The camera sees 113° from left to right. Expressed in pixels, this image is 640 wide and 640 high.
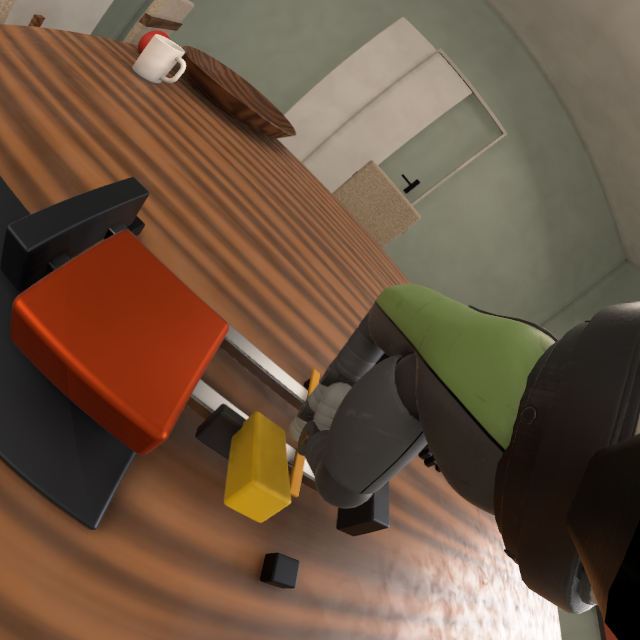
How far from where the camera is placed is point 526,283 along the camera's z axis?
321.4 centimetres

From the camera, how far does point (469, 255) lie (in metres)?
3.157

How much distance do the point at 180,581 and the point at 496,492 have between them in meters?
0.177

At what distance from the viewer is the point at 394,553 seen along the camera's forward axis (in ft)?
0.877

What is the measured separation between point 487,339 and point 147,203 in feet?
1.110

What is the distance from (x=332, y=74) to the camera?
2.297 m

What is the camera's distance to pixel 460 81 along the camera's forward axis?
2162 millimetres

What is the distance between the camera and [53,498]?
100 millimetres

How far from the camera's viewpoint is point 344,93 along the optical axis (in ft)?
7.824

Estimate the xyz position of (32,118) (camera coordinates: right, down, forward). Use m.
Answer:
(-0.307, -0.215, 0.199)

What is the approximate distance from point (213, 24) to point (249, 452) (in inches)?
146.28

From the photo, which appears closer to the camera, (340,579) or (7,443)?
(7,443)

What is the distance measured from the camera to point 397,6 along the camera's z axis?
6.278 feet

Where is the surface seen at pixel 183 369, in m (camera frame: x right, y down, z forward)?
(-0.064, 0.023, 0.143)

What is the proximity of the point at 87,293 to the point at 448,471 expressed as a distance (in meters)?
0.153

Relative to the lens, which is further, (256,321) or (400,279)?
(400,279)

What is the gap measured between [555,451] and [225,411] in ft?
0.504

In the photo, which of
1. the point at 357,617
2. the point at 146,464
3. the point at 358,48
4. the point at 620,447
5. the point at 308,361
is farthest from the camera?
the point at 358,48

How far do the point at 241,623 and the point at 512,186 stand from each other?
359.2 cm

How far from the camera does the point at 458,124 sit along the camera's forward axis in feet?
8.120

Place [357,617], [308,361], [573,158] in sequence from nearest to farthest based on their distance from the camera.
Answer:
[357,617] < [308,361] < [573,158]

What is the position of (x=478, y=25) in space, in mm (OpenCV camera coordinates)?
(1484, -2757, 1876)

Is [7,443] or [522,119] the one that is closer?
[7,443]
